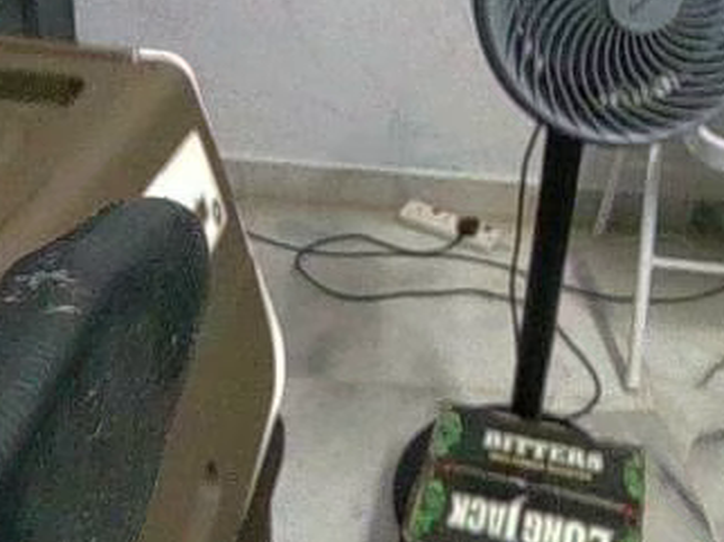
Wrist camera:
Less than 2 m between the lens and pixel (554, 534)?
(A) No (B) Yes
(B)
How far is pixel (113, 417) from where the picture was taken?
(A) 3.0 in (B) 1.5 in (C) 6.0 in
(A)
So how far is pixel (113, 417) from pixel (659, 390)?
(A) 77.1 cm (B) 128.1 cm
(B)
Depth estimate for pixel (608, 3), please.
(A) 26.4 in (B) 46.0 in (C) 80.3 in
(A)
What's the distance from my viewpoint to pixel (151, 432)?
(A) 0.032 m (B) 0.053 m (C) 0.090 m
(C)
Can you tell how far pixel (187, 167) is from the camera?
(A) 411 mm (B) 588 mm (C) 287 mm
(A)
